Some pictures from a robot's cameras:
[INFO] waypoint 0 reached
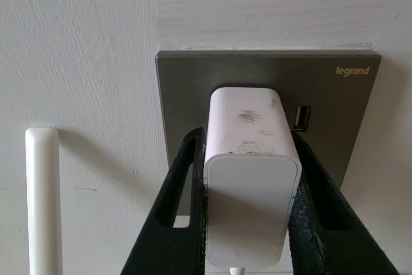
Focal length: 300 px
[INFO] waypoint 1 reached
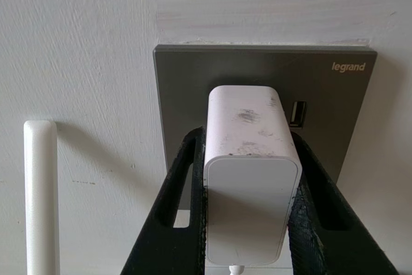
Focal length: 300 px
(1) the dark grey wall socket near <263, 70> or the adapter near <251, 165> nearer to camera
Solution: the adapter
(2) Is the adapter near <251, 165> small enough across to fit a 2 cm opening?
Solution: no
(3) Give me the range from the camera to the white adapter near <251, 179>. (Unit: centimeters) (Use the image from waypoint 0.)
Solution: 9.5 cm
